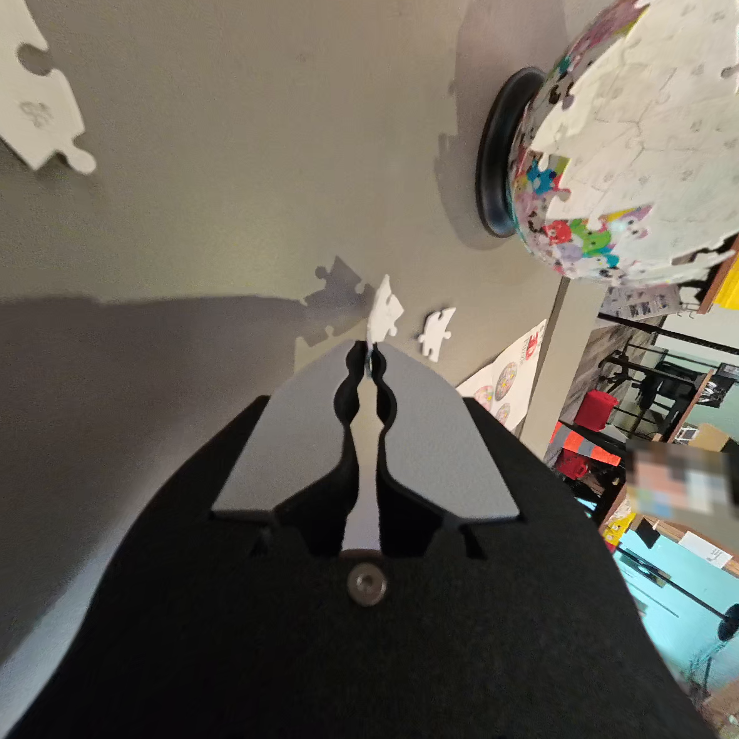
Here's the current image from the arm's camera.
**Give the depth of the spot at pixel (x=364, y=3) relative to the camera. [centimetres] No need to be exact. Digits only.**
11

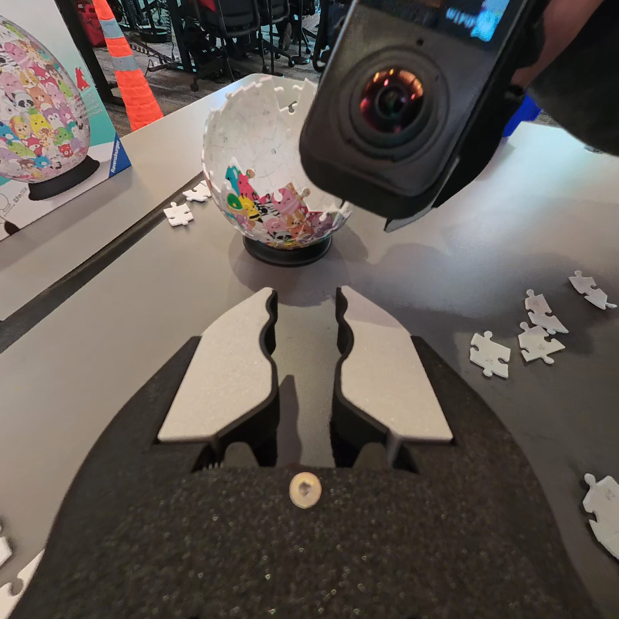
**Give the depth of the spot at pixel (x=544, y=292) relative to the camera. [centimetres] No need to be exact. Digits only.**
24

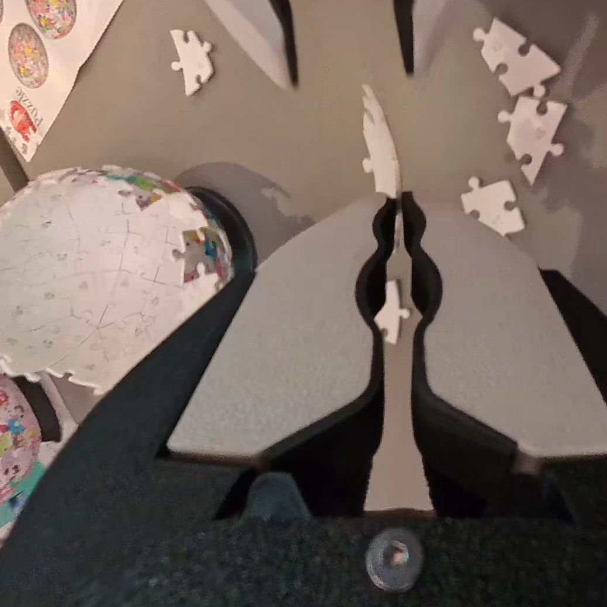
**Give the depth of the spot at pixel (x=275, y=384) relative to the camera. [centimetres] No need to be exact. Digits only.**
8

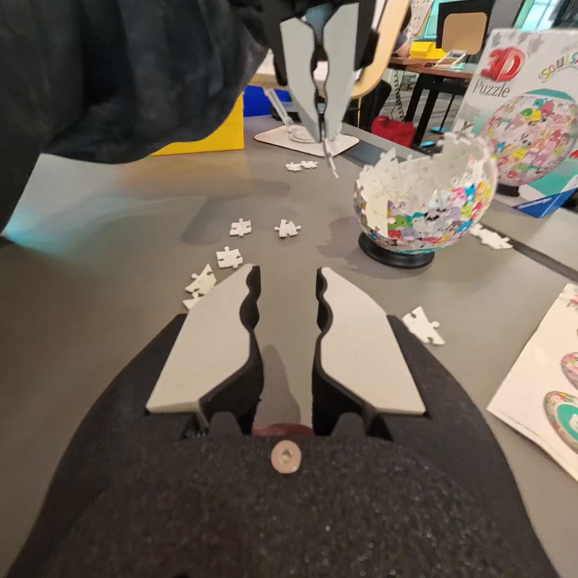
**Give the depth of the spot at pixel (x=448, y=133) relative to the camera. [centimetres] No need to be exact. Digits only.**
25

